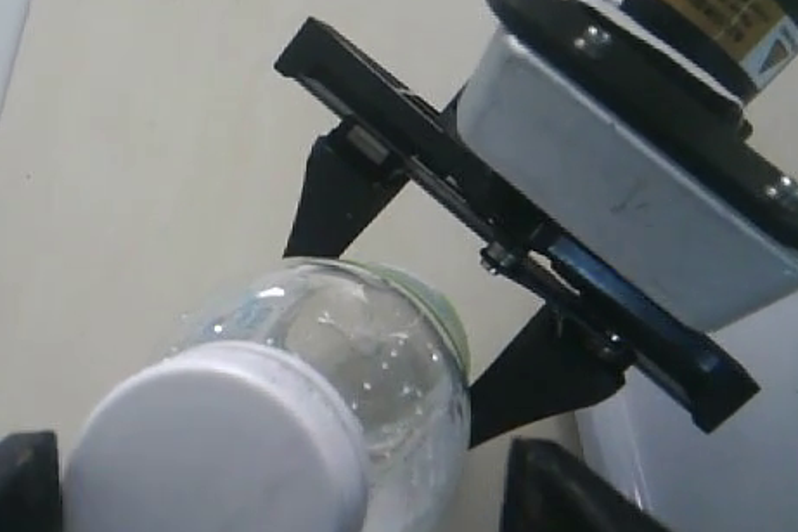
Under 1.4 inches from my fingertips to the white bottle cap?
yep
